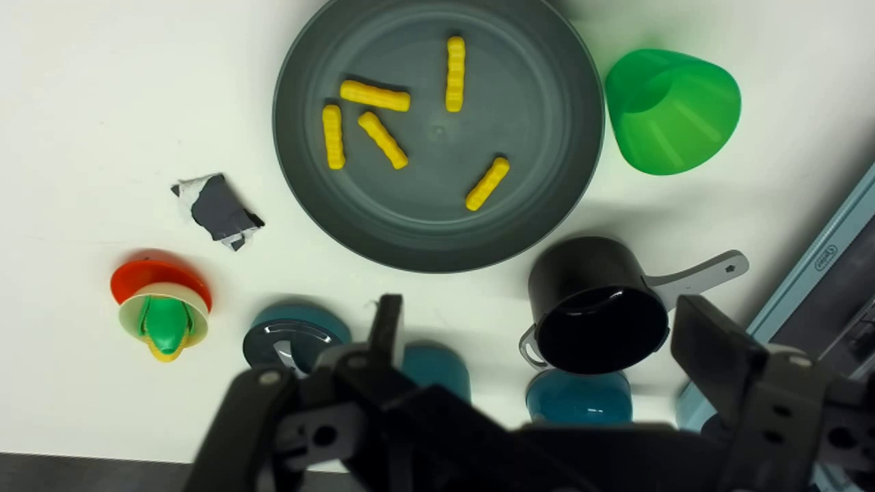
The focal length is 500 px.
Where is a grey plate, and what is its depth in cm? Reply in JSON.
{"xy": [437, 256], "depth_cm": 46.1}
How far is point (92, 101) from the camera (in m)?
0.404
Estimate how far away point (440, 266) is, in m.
0.458
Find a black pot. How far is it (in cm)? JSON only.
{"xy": [581, 273], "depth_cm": 42.5}
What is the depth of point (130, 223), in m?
0.474
